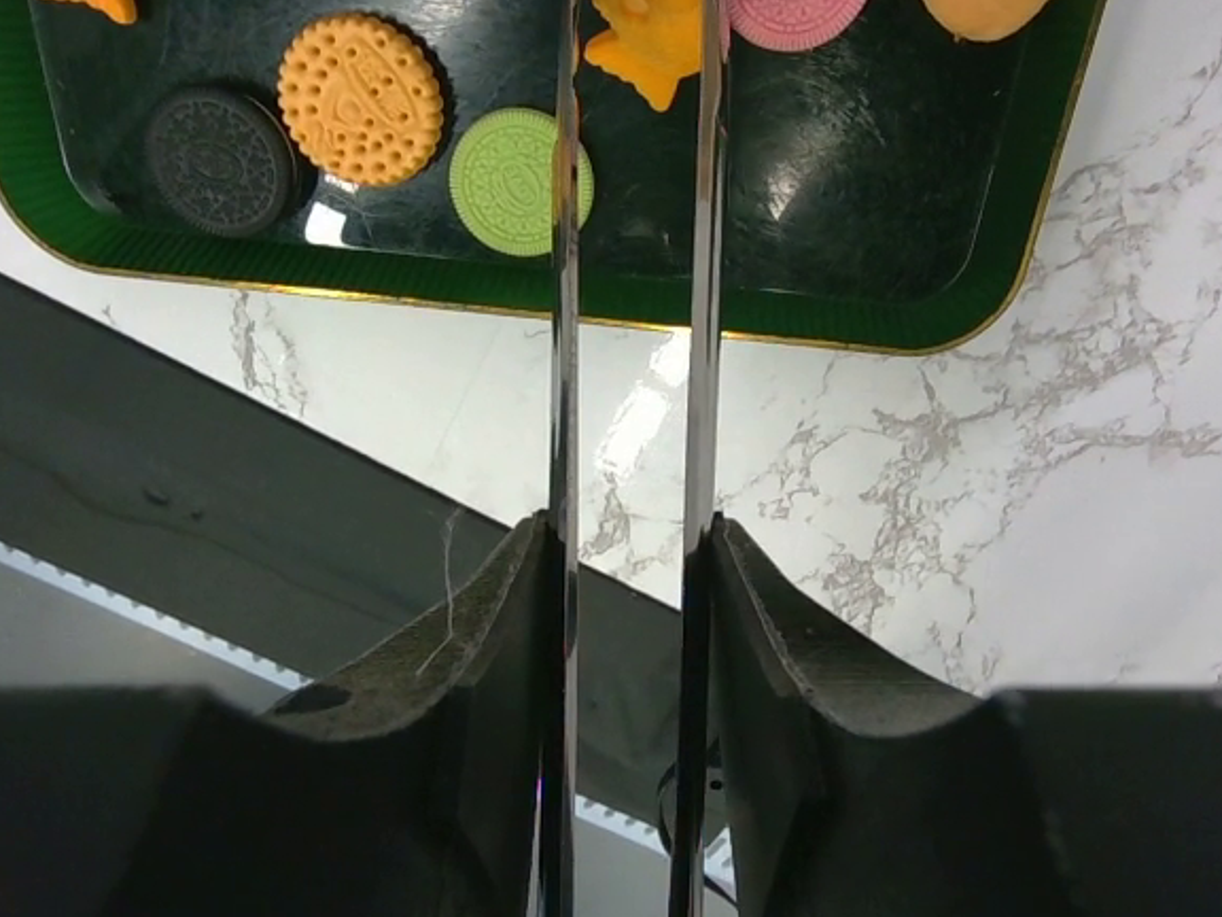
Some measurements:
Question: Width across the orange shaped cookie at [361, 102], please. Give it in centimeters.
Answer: around 4.7 centimeters

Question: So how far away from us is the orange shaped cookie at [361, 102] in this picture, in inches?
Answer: around 9.5 inches

